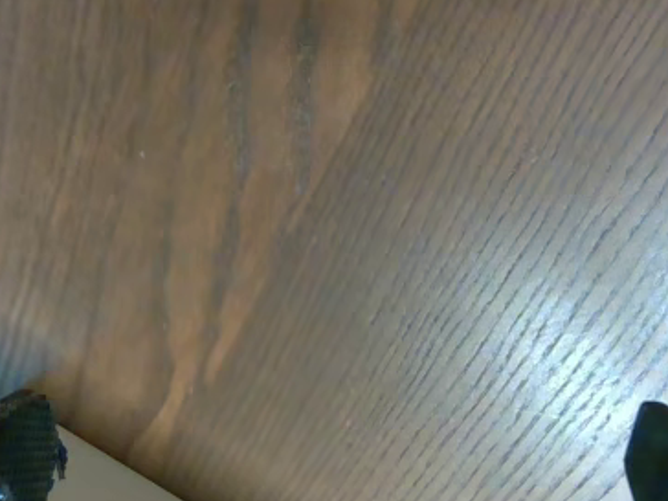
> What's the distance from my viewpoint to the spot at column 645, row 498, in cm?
Maybe 9.1 centimeters.
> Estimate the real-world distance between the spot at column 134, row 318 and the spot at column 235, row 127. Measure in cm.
Looks like 9.3 centimeters.
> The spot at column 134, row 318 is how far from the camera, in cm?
24.1 centimeters or so.
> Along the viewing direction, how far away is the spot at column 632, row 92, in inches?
Roughly 6.6 inches.
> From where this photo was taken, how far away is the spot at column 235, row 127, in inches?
About 7.9 inches.
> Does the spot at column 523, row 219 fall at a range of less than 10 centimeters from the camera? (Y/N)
N
